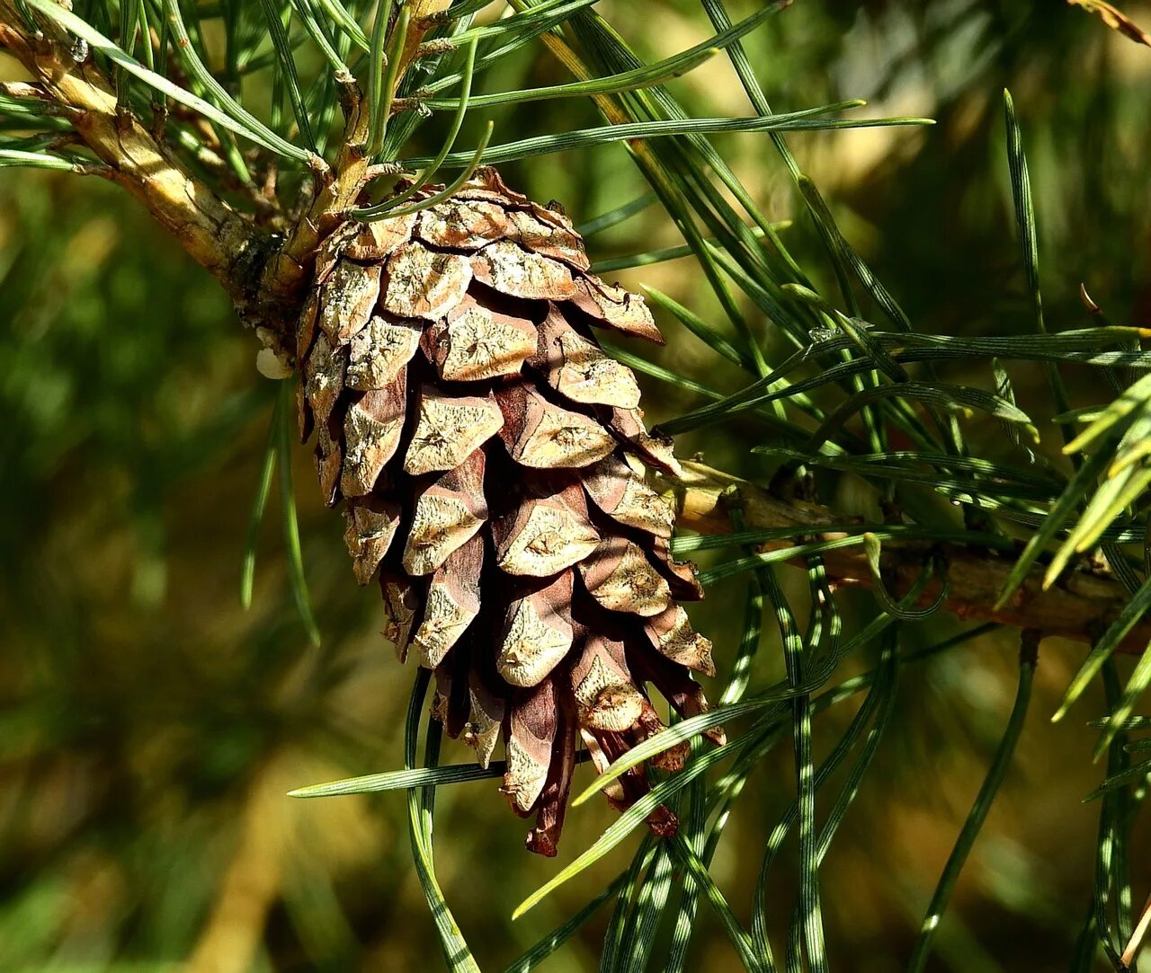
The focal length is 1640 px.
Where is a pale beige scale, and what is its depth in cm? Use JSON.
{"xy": [522, 273], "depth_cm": 13.1}
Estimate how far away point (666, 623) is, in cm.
13.2
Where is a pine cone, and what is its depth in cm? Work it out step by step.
Pixel: (501, 483)
Opposite edges: (418, 193), (653, 828)
Size in pixels = √((653 - 418)² + (828 - 193)²) = 677 px
Physical size ≈ 5.4 cm
Depth = focal length · physical size / size in pixels = 1640 · 5.4 / 677 = 13.1 cm
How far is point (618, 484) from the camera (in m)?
0.132
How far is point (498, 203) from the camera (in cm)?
13.7
